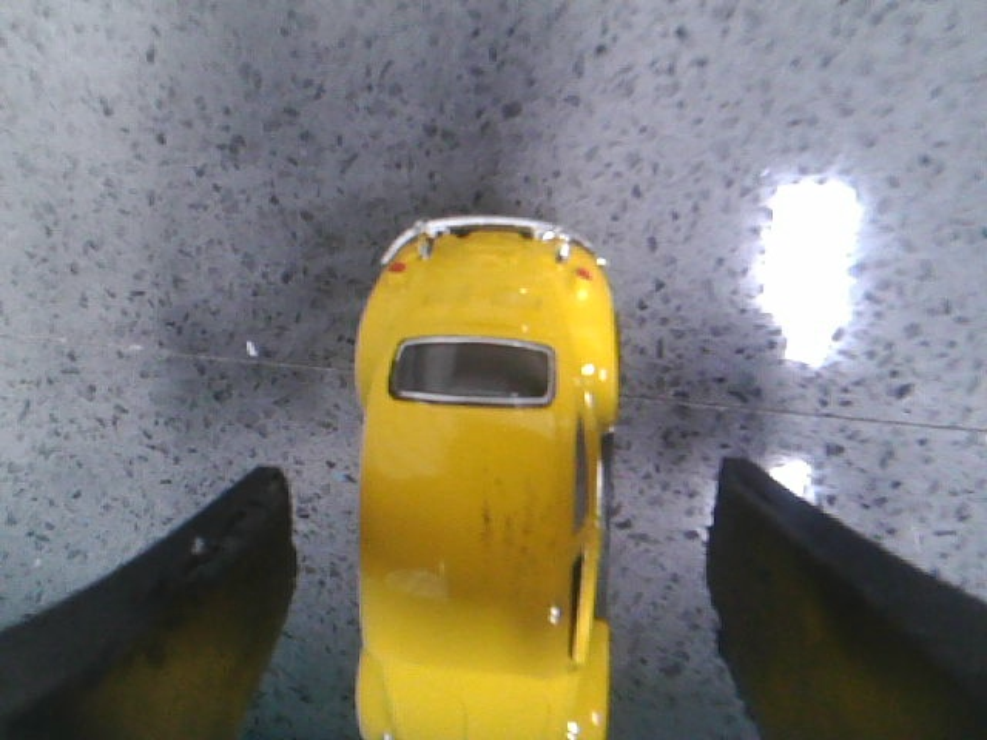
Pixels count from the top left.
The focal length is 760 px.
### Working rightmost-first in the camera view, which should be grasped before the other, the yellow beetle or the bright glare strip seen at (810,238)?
the bright glare strip

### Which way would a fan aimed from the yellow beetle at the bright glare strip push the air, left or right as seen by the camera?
right

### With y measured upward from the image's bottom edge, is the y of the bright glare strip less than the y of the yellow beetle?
no

